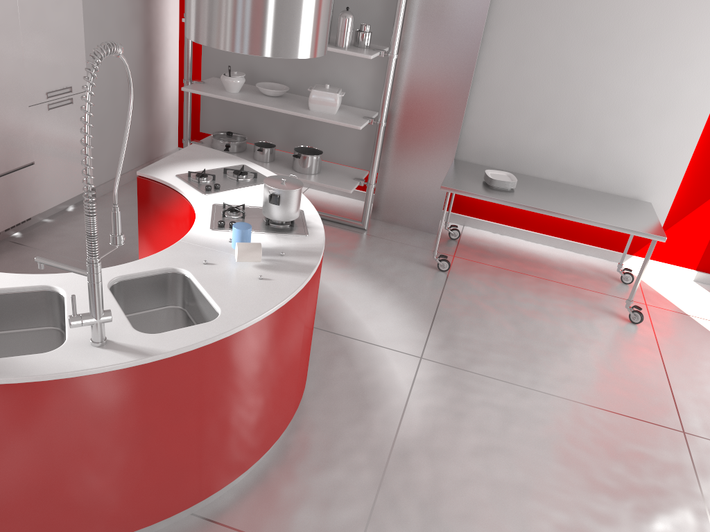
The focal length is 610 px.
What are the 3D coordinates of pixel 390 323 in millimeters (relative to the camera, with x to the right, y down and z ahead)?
(230, 372, 3956)

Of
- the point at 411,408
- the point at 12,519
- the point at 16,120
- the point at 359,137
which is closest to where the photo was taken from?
the point at 12,519

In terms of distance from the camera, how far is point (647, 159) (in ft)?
15.2

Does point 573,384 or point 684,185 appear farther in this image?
point 684,185

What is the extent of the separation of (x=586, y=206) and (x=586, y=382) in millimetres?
1374

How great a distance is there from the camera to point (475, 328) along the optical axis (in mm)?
4051

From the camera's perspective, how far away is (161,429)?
2.12 m

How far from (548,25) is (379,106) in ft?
4.60

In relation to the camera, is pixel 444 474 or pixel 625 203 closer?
pixel 444 474

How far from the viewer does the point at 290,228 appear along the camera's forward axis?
2.93 meters

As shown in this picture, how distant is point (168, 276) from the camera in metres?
2.47

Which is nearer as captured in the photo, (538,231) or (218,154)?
(218,154)

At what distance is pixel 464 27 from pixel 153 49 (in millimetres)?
2625

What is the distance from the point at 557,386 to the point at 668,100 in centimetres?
234

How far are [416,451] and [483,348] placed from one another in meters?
1.08

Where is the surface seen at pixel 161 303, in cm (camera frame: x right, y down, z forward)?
(-79, 15, 251)

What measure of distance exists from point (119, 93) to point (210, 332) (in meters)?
3.54

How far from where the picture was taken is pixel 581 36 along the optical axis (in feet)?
14.5

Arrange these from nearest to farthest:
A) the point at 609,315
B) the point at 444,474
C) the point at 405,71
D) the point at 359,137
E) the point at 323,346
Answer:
the point at 444,474, the point at 323,346, the point at 609,315, the point at 405,71, the point at 359,137

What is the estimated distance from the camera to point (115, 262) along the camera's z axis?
4.13 m

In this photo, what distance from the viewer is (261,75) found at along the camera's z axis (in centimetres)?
520

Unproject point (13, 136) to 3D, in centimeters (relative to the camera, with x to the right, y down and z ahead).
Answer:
(-221, -84, 398)

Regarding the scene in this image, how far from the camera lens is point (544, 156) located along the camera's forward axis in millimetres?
4847
